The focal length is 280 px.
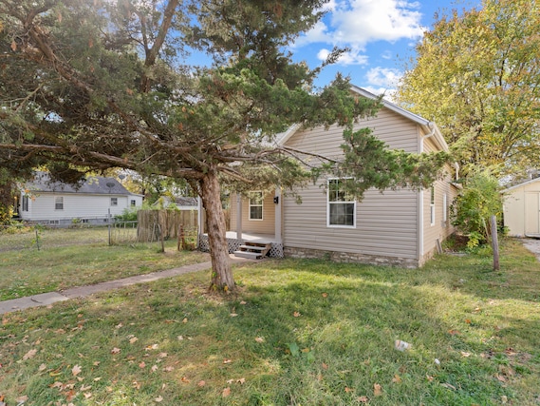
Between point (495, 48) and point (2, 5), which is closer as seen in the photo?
point (2, 5)

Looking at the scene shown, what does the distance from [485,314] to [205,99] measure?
5.44m

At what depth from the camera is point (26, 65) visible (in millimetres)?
3831

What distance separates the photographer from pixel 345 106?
12.8 ft

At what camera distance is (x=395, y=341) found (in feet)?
11.8

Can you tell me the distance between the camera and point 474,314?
4.54m

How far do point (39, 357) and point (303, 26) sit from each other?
628 cm

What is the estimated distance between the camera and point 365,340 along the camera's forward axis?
3.65 m

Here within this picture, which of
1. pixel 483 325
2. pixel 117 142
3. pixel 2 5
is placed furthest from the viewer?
pixel 117 142

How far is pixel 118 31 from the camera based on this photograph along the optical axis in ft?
15.2

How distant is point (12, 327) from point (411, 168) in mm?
6527

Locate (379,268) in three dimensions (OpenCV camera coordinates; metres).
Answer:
(3.00, 1.80, 7.76)

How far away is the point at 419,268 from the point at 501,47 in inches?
559

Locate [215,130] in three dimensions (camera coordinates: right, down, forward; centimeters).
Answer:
(-74, -99, 391)

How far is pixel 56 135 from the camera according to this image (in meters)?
4.57

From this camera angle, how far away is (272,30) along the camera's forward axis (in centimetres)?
497

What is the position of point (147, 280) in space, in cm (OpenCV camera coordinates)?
(-303, 190, 707)

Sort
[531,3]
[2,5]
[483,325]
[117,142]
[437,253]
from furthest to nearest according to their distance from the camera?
[531,3], [437,253], [117,142], [483,325], [2,5]

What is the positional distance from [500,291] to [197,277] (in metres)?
6.68

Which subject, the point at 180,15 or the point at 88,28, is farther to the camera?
the point at 180,15

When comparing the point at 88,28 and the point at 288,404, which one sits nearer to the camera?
the point at 288,404

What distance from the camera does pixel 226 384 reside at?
283 centimetres

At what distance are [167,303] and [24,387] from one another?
8.04 feet
